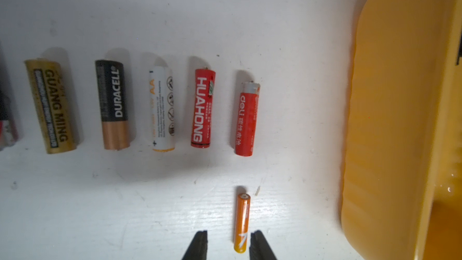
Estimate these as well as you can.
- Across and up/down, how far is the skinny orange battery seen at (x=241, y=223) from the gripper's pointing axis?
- 0.008m right, then 0.027m down.
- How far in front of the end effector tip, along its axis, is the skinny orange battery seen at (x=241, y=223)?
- 0.030m.
